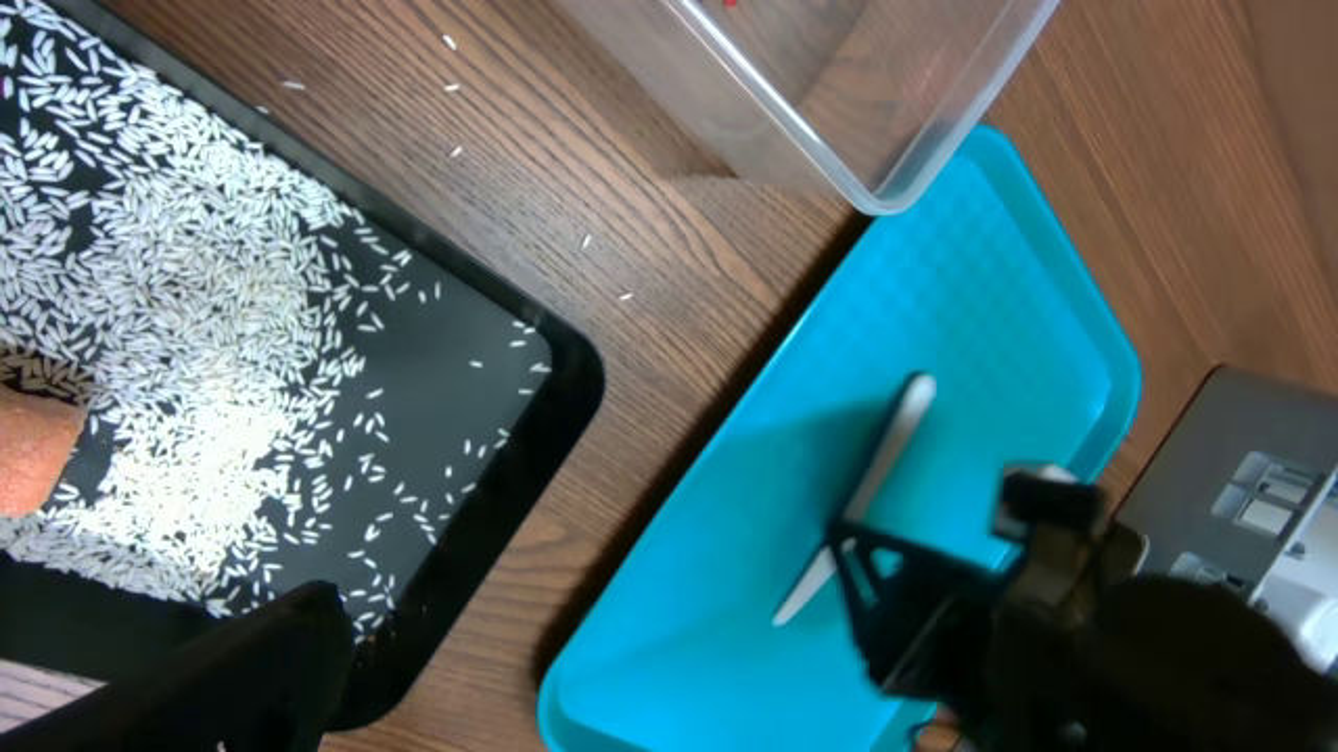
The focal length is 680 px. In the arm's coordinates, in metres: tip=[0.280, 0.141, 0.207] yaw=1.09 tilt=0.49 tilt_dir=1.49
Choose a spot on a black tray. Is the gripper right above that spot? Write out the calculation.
Black tray: pixel (90, 629)
Spot straight below the gripper: (438, 332)
Error right in the picture ≈ -0.127 m
Error up in the picture ≈ -0.092 m
Picture right, in the arm's axes = (cos(yaw), sin(yaw)) = (cos(1.09), sin(1.09)) = (0.462, 0.887)
Picture up, in the arm's axes = (-sin(yaw), cos(yaw)) = (-0.887, 0.462)
Move = error right × picture right + error up × picture up = -0.127 × (0.462, 0.887) + (-0.092) × (-0.887, 0.462) = (0.023, -0.155) m
Goal = tip + move = (0.280, 0.141) + (0.023, -0.155) = (0.303, -0.014) m
Length of the move = √(0.023² + (-0.155)²) = 0.157 m
Lined up (within 0.02 m)? 0.157 ≥ 0.02, so no
